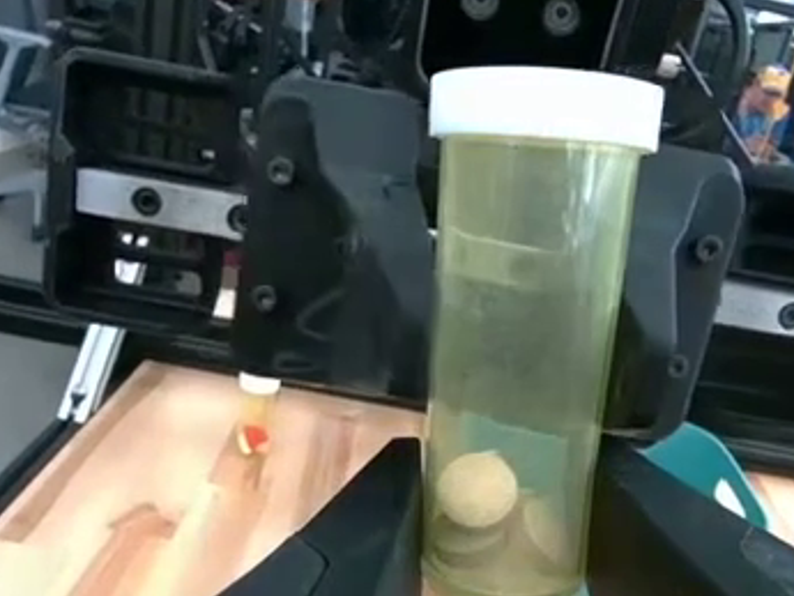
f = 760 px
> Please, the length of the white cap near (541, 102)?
26 mm
